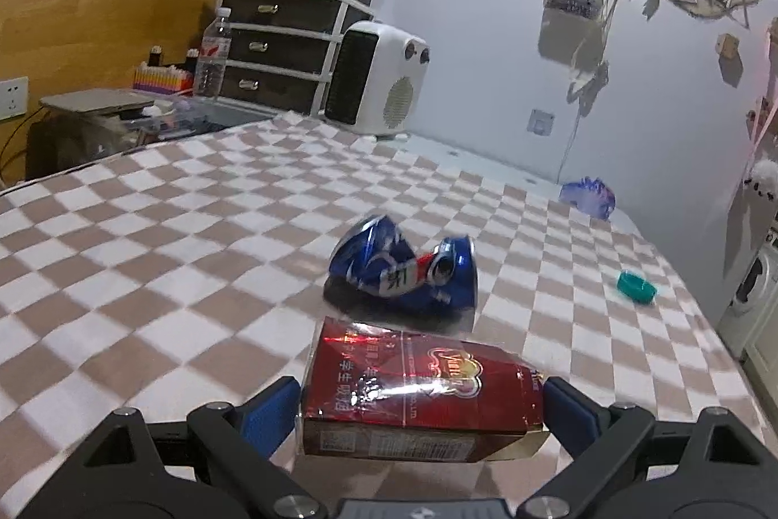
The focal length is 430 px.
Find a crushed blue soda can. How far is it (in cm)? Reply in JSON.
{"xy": [373, 257], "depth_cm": 28.0}
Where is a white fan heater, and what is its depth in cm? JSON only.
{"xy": [379, 72], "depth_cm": 71.1}
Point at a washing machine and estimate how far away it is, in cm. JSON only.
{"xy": [753, 299], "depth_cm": 216.7}
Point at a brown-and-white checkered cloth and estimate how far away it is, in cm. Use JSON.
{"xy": [158, 280], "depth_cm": 24.8}
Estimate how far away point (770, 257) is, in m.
2.072
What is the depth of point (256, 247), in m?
0.325
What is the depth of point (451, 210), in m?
0.547
